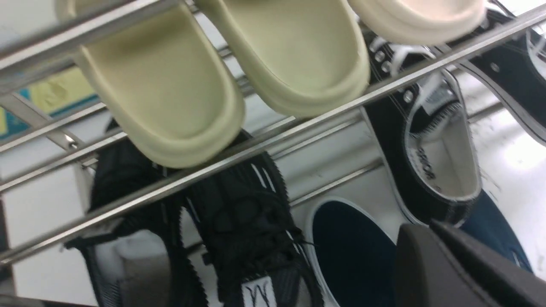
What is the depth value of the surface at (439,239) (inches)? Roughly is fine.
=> 4 in
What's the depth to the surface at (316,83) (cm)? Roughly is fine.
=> 27 cm
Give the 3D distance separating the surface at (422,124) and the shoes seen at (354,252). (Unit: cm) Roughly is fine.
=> 14 cm
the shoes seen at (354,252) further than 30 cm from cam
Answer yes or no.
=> yes
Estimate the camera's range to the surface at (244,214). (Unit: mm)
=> 328 mm
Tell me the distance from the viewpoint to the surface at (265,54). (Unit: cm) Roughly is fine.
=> 27 cm
